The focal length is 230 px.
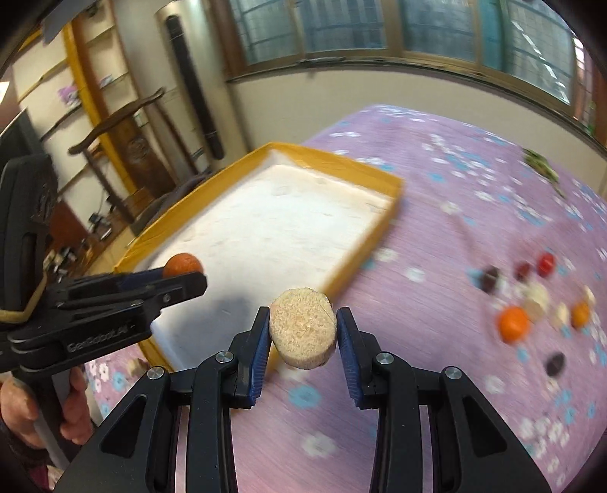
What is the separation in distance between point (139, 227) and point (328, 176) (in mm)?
702

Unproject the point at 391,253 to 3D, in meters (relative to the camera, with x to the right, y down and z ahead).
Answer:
(0.095, 0.000, 0.235)

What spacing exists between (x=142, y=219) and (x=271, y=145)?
0.63 meters

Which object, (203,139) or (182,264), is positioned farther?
(203,139)

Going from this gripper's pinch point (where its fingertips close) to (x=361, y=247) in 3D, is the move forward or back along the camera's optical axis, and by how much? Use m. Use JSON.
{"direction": "forward", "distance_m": 0.076}

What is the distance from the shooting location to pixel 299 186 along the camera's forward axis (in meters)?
0.33

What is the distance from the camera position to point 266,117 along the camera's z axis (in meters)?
1.63

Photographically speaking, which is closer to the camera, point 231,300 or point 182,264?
point 182,264

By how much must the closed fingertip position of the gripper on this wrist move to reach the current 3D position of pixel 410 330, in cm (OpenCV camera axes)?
(9.3, 3.0, 4.9)

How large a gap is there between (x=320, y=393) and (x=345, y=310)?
3.74 inches

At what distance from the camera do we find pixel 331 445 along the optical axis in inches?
5.05

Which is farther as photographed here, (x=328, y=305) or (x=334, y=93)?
(x=334, y=93)

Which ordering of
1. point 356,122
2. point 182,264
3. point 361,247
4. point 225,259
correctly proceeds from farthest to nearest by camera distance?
point 356,122 > point 225,259 > point 361,247 > point 182,264

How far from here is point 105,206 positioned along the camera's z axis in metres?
1.35

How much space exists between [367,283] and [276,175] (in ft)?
0.75

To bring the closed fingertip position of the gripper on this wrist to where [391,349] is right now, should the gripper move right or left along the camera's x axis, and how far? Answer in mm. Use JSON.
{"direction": "right", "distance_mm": 73}

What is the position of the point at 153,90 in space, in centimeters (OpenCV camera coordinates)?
(-113.1, -124.5, 118.4)

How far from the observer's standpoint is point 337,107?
1.25 meters

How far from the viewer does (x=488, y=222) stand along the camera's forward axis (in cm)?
23.2

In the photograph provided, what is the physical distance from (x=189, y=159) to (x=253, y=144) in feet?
4.06

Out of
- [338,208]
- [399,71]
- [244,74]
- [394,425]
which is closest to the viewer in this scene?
[394,425]

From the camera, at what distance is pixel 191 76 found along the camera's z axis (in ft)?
3.79

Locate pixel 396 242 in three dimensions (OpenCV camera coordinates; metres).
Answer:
(0.105, -0.012, 0.243)

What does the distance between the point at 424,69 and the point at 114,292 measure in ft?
4.53

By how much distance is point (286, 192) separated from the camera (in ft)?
1.06

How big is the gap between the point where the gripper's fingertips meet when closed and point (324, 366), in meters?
0.07

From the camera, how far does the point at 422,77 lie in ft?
2.66
